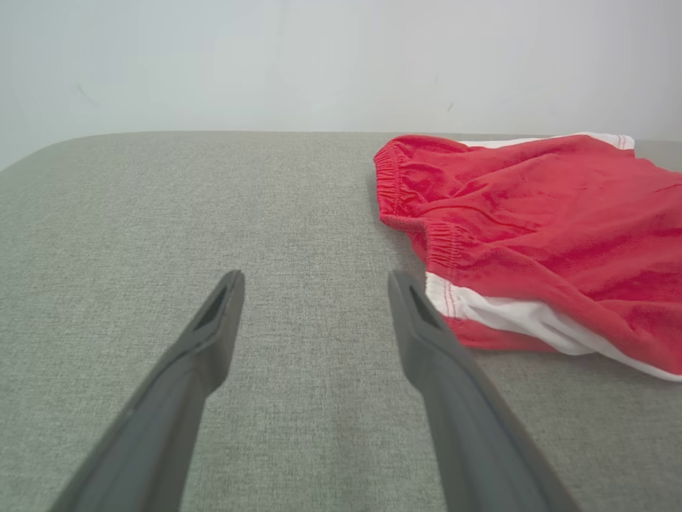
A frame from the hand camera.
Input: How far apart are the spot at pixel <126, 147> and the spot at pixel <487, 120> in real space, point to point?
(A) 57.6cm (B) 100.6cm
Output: (A)
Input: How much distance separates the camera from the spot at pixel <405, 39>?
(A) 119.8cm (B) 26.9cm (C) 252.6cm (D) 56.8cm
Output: (D)
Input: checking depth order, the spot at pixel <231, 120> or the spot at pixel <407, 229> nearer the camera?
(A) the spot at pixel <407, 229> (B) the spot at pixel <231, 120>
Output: (A)
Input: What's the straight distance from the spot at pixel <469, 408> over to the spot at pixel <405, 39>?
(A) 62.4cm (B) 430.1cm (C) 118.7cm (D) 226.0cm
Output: (A)
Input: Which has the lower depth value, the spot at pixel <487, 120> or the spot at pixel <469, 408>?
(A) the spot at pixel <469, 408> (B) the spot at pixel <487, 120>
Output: (A)
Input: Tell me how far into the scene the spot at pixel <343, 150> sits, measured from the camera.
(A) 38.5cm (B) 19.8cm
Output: (A)
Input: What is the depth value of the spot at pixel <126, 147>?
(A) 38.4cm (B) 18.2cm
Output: (A)
